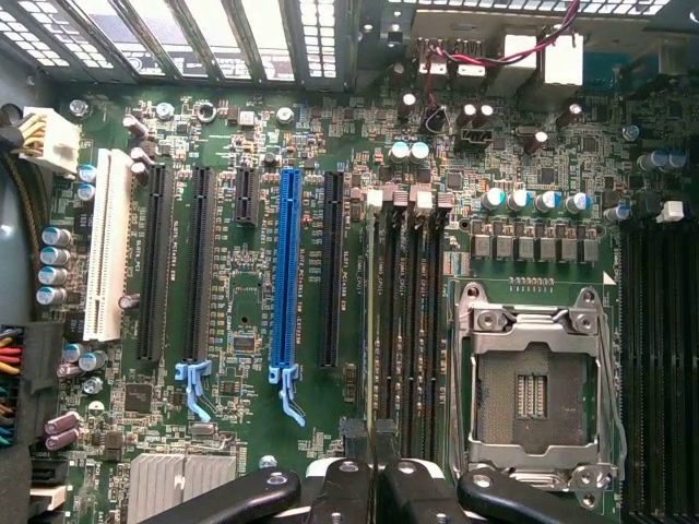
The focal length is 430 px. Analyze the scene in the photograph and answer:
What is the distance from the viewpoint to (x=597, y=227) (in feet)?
0.687

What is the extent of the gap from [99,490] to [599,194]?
276mm

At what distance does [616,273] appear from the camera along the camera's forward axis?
0.683 feet

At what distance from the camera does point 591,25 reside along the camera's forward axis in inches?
7.21

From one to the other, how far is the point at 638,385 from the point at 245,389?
0.611 feet

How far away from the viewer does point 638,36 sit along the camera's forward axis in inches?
7.47

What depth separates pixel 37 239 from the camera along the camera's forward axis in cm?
19.9

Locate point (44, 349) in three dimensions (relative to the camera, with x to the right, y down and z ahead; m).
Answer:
(-0.133, 0.036, 0.186)

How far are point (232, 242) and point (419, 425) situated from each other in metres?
0.123

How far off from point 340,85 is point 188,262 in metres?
0.111

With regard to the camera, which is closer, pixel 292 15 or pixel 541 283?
pixel 292 15

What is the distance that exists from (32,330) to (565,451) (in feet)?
0.794

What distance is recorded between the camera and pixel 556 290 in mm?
207

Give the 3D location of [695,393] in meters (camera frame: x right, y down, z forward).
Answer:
(0.165, 0.060, 0.203)

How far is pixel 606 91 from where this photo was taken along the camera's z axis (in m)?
0.215

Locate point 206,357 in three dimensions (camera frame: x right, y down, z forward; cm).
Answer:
(-6.6, 4.2, 20.1)

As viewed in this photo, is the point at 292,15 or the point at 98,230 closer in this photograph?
the point at 292,15

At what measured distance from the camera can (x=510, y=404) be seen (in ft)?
0.656

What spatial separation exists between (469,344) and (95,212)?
181mm

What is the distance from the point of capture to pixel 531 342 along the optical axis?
19.7 centimetres

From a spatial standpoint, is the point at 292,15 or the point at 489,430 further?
the point at 489,430
